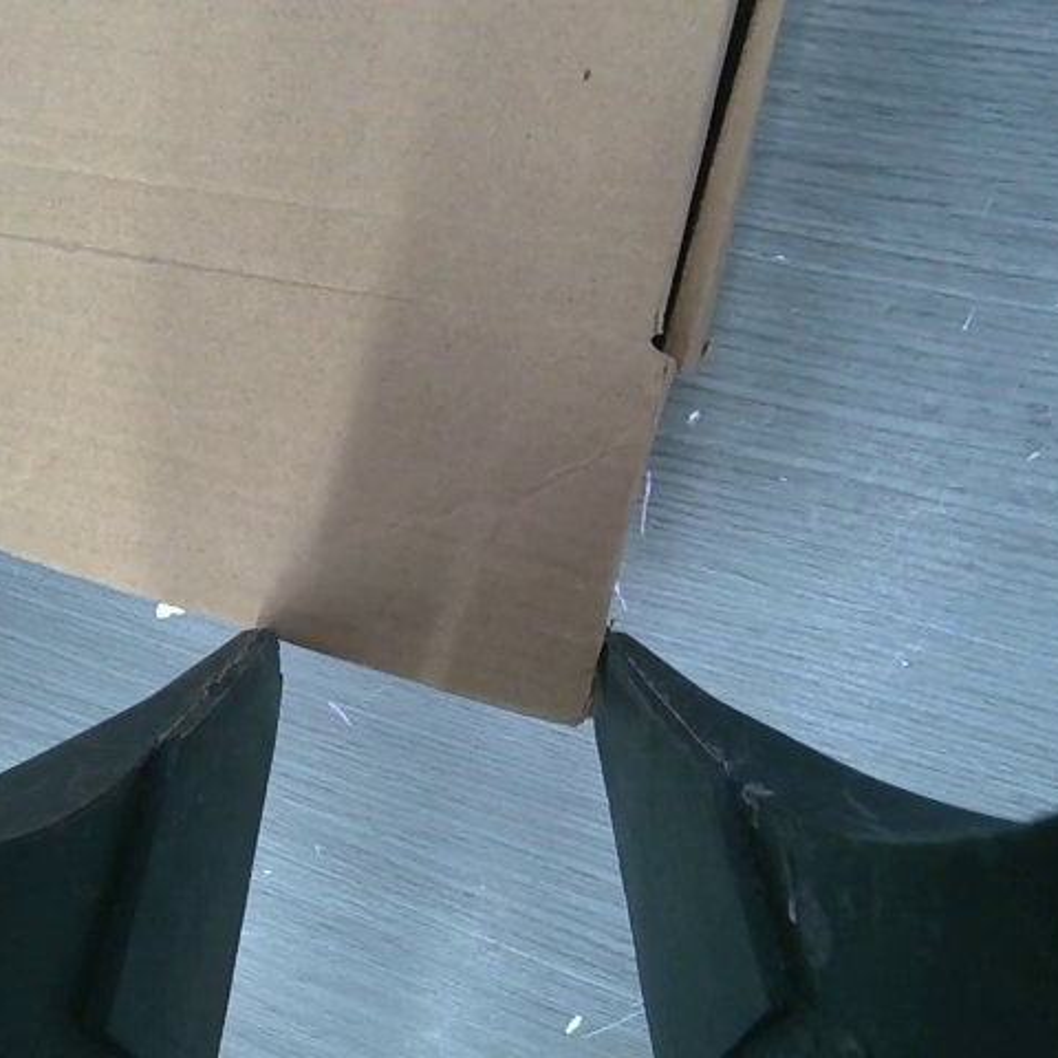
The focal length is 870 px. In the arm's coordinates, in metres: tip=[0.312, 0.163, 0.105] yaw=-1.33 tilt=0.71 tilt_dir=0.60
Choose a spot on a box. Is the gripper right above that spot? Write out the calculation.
Box: pixel (283, 314)
Going straight down, the gripper lands at: (427, 642)
Offset right in the image ≈ -0.026 m
Offset up in the image ≈ 0.056 m
Image right, in the arm's axes = (cos(yaw), sin(yaw)) = (cos(-1.33), sin(-1.33)) = (0.238, -0.971)
Image up, in the arm's axes = (-sin(yaw), cos(yaw)) = (0.971, 0.238)
Move = offset right * image right + offset up * image up = -0.026 * (0.238, -0.971) + 0.056 * (0.971, 0.238) = (0.048, 0.039) m
Target = tip + move = (0.312, 0.163) + (0.048, 0.039) = (0.360, 0.202) m
Length of the move = sqrt(0.048^2 + 0.039^2) = 0.062 m
Lined up (within 0.02 m)? 0.062 >= 0.02, so no
